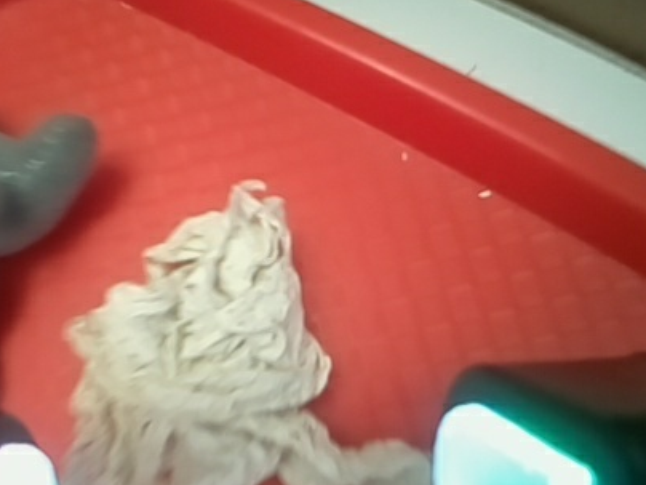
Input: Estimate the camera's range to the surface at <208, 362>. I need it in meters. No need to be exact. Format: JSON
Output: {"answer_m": 0.11}
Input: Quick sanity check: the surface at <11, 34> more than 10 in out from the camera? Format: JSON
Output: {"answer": false}
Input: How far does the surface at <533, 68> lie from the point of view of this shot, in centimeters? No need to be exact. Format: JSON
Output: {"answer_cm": 17}
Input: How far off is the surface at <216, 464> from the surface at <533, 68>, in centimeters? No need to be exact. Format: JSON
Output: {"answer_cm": 15}
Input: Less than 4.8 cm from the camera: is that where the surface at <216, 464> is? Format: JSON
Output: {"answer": false}
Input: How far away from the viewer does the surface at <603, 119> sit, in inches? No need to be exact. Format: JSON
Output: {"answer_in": 6}
